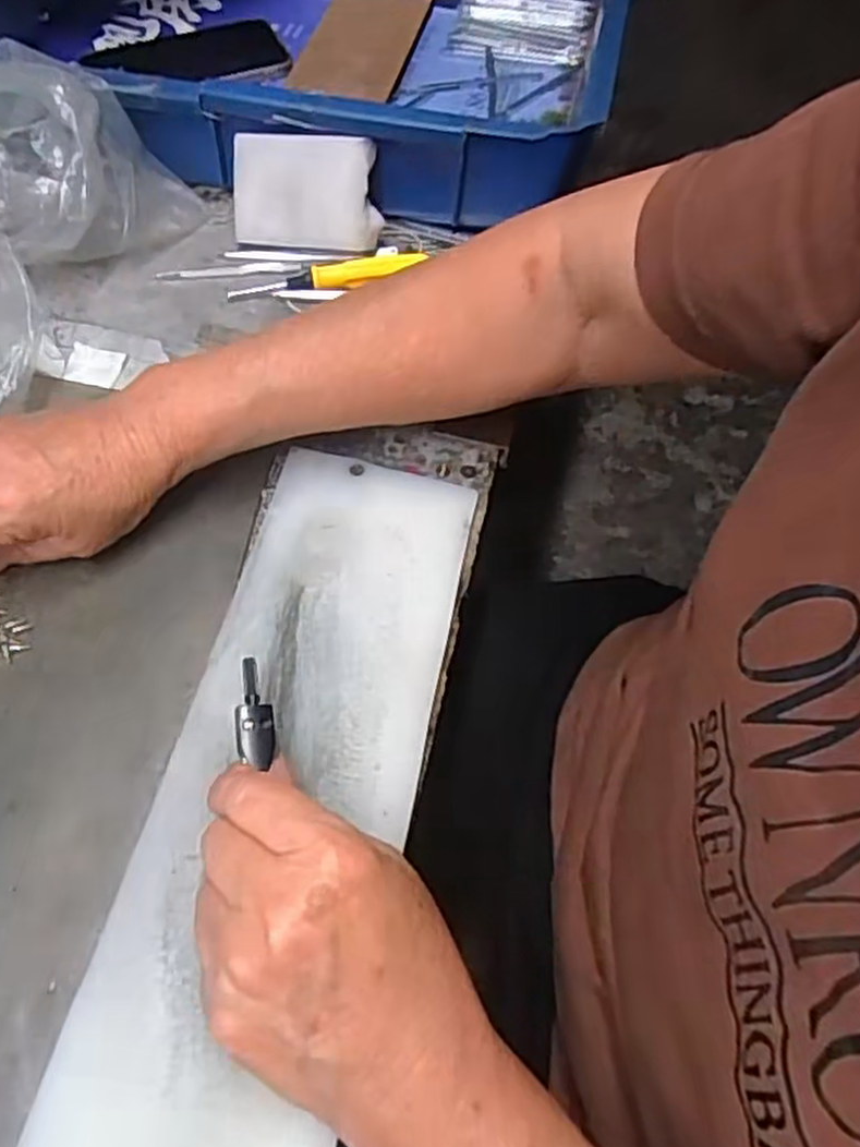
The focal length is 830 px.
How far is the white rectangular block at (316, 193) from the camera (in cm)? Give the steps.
Endpoints: (232, 215), (381, 215)
Actual span ≈ 8.5 cm
Apparent span = 381 − 232 = 149 px
Depth = focal length × actual span ÷ apparent span = 830 × 8.5 ÷ 149 = 47.3 cm
